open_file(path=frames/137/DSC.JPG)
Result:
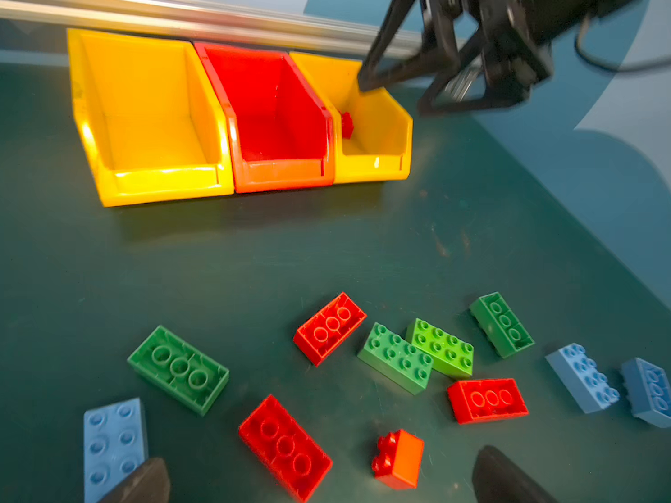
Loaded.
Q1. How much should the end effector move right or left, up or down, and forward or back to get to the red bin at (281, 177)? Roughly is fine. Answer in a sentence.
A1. For the jaws to reach the red bin at (281, 177), they need to travel 0.03 metres to the left, 0.04 metres up and 0.28 metres forward.

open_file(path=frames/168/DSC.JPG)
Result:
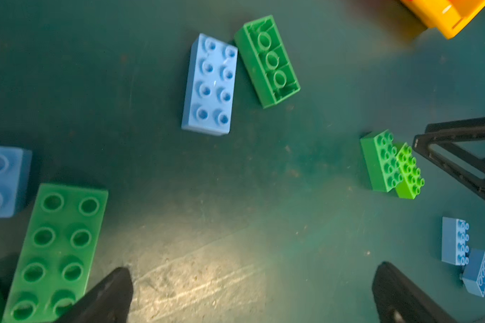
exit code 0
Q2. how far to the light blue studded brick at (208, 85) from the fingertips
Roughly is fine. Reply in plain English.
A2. Straight-line range from the fingertips to the light blue studded brick at (208, 85): 0.12 metres.

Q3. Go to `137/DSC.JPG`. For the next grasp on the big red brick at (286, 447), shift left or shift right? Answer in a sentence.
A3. For alignment with the big red brick at (286, 447), the direction of travel is left.

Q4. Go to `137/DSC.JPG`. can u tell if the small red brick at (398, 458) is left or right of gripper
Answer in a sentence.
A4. Compared with the jaws, the small red brick at (398, 458) is off to the right.

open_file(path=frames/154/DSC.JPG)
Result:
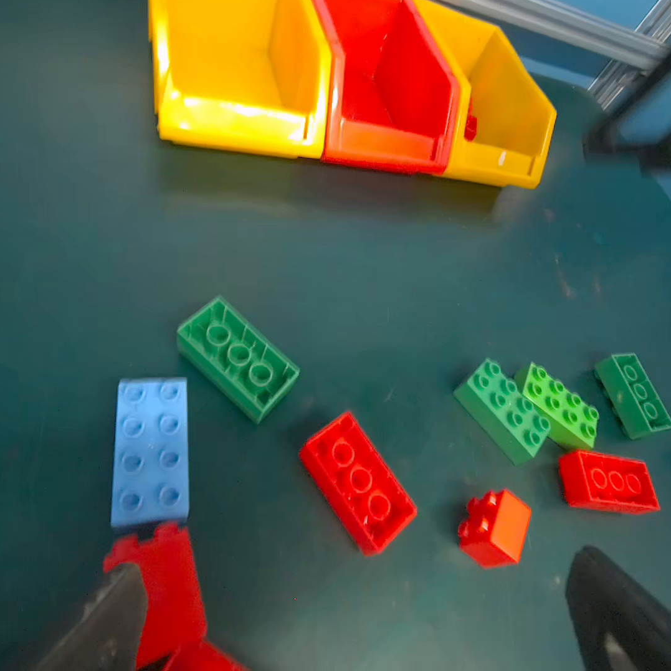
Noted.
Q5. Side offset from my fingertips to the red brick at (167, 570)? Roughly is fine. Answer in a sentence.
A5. The horizontal offset in the image from the tool tip to the red brick at (167, 570) is 0.07 metres to the left.

